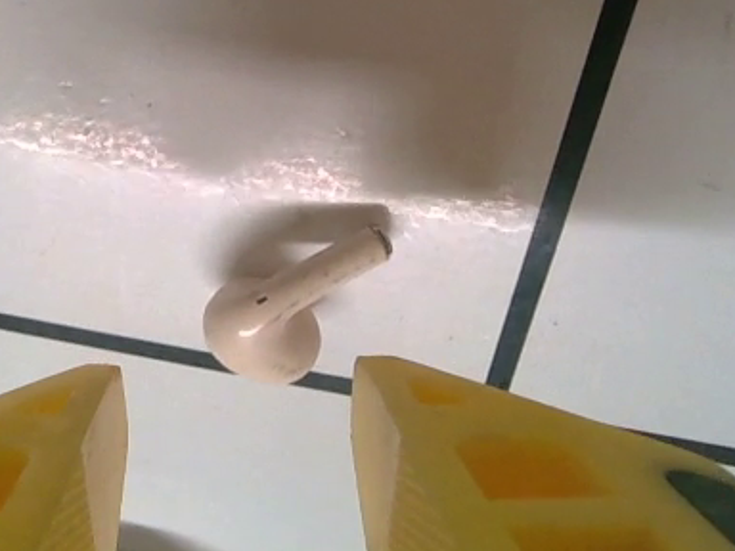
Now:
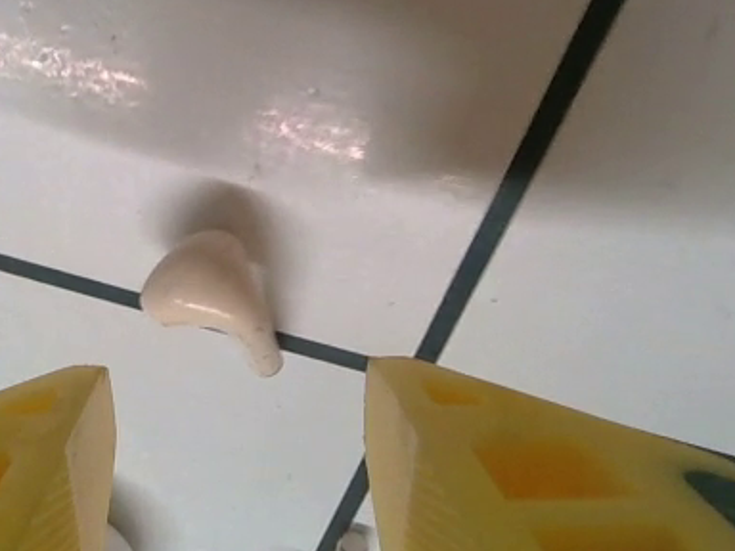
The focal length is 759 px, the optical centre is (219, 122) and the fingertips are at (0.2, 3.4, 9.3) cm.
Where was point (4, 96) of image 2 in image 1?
[54, 171]
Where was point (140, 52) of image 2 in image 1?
[175, 116]
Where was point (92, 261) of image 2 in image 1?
[154, 323]
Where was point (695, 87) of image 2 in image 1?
[720, 87]
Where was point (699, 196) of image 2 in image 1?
out of view
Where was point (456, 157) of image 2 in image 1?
[492, 184]
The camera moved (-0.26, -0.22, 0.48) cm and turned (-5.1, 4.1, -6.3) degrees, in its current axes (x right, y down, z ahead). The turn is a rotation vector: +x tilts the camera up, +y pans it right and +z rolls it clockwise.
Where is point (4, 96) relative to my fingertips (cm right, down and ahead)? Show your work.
In image 1: (54, 171)
Lens distortion: small
Corrected for the turn = (54, 171) rotated by (5.1, -4.1, 6.3) degrees = (-4, 82)
Shift in y = 82 − 96 = -14 px
Pixels from centre = 82 − 122 = -40 px
Depth = (focal length × move down − pixels from centre × move ahead) ÷ shift = (759 × (-0.22) − (-40) × 0.48) ÷ (-14) = (-166.98 − (-19.2)) ÷ (-14) = -147.78 ÷ (-14) = 10.6 cm
Right of the camera = (x − centre x) × depth ÷ focal length = (4 − 219) × 10.6 ÷ 759 = -3.0 cm
Down from the camera = (y − centre y) × depth ÷ focal length = (96 − 122) × 10.6 ÷ 759 = -0.4 cm
From the fingertips = (right, down, depth) − fingertips = (-3.0, -0.4, 10.6) − (0.2, 3.4, 9.3) = (-3.2, -3.8, 1.3) cm
If I closed now, would that point be between the fingertips? no
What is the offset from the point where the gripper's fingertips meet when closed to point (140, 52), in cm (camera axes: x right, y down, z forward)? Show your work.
In image 1: (175, 116)
Lens distortion: small
Corrected for the turn = (175, 116) rotated by (5.1, -4.1, 6.3) degrees = (125, 40)
Shift in x = 125 − 140 = -15 px
Pixels from centre = 125 − 219 = -94 px
Depth = (focal length × move right − pixels from centre × move ahead) ÷ shift = (759 × (-0.26) − (-94) × 0.48) ÷ (-15) = (-197.34 − (-45.12)) ÷ (-15) = -152.22 ÷ (-15) = 10.1 cm
Right of the camera = (x − centre x) × depth ÷ focal length = (140 − 219) × 10.1 ÷ 759 = -1.1 cm
Down from the camera = (y − centre y) × depth ÷ focal length = (52 − 122) × 10.1 ÷ 759 = -0.9 cm
From the fingertips = (right, down, depth) − fingertips = (-1.1, -0.9, 10.1) − (0.2, 3.4, 9.3) = (-1.3, -4.3, 0.8) cm
If I closed now, would that point be between the fingertips? no
